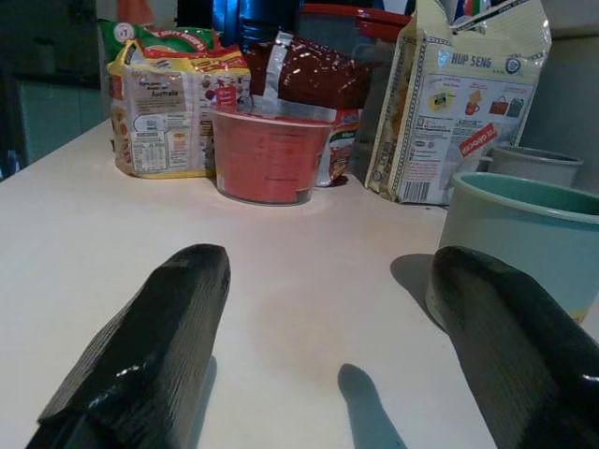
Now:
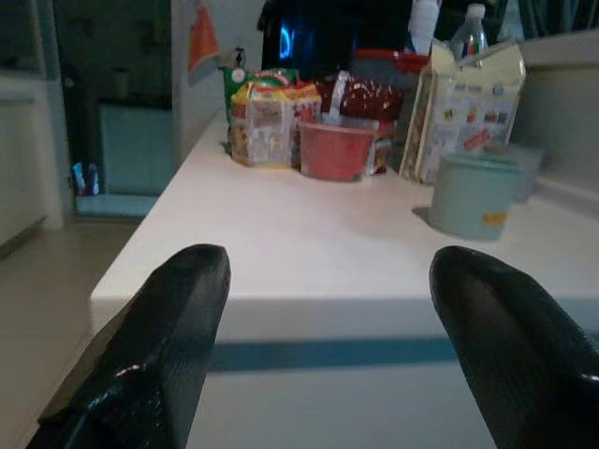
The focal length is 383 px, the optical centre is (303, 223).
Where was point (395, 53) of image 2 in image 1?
[359, 10]
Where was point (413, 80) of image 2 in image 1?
[385, 50]
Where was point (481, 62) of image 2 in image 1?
[487, 24]
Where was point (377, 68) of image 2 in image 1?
[335, 32]
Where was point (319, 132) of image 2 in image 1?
[237, 125]
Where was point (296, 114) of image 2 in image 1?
[208, 95]
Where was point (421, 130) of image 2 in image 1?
[398, 124]
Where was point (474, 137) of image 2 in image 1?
[475, 137]
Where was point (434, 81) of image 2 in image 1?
[420, 51]
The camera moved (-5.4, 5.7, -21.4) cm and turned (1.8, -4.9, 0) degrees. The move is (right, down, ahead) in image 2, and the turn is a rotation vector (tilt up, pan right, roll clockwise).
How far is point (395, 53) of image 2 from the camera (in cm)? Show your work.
Same point in image 1: (359, 10)
Lens distortion: small
Without the rotation = (359, 10) rotated by (-1.8, 4.9, 0) degrees = (392, 22)
Shift in y = 22 - 53 = -31 px
Pixels from centre = 22 - 223 = -201 px
Depth = (focal length × move down - pixels from centre × move ahead) / shift = (383 × 5.7 - (-201) × (-21.4)) / (-31) = (2183.1 - 4301.4) / (-31) = -2118.3 / (-31) = 68.3 cm
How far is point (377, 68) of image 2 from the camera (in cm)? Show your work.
Same point in image 1: (335, 32)
Lens distortion: small
Without the rotation = (335, 32) rotated by (-1.8, 4.9, 0) degrees = (368, 45)
Shift in y = 45 - 68 = -23 px
Pixels from centre = 45 - 223 = -178 px
Depth = (focal length × move down - pixels from centre × move ahead) / shift = (383 × 5.7 - (-178) × (-21.4)) / (-23) = (2183.1 - 3809.2) / (-23) = -1626.1 / (-23) = 70.7 cm
